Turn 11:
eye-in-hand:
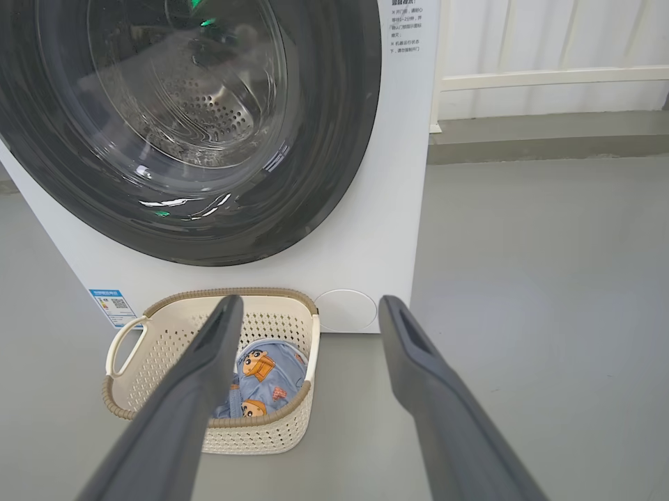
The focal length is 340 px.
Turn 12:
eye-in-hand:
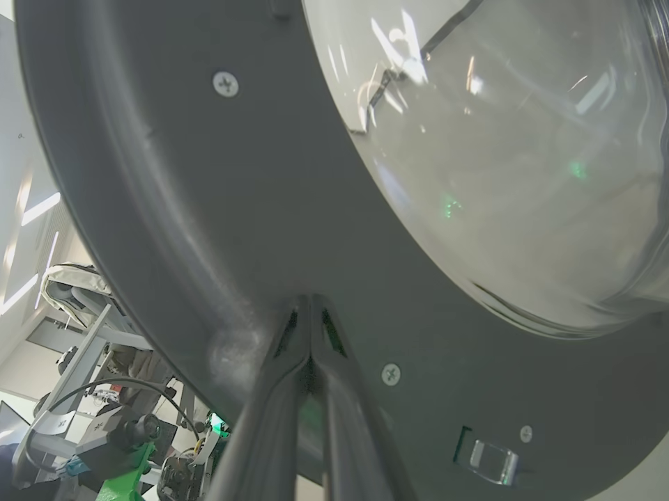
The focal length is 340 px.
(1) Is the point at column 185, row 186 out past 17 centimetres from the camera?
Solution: nope
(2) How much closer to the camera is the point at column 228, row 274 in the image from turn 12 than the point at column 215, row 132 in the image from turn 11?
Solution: 32.4 centimetres
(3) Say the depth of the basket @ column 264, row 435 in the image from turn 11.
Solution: about 38.7 centimetres
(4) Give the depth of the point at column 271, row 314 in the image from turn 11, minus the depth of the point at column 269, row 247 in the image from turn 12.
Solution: 43.0 centimetres
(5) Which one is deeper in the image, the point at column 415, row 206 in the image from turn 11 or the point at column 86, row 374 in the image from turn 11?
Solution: the point at column 86, row 374 in the image from turn 11
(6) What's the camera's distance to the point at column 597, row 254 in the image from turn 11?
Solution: about 75.7 centimetres
